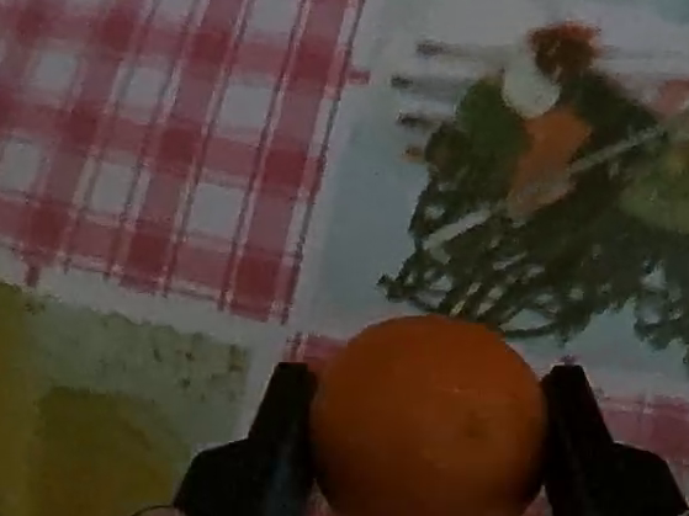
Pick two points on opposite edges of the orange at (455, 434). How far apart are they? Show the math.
True size: about 3.2 cm
Endpoints: (311, 434), (544, 434)
Size in pixels = 544 - 311 = 233 px
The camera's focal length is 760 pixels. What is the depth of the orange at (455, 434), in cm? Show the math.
Depth = focal length * true size / size in pixels = 760 * 3.2 / 233 = 10.4 cm
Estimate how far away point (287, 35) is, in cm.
18.7
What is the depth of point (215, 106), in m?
0.179
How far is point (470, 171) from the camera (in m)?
0.179
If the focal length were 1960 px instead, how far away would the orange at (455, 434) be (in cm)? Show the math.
Depth = focal length * true size / size in pixels = 1960 * 3.2 / 233 = 26.9 cm
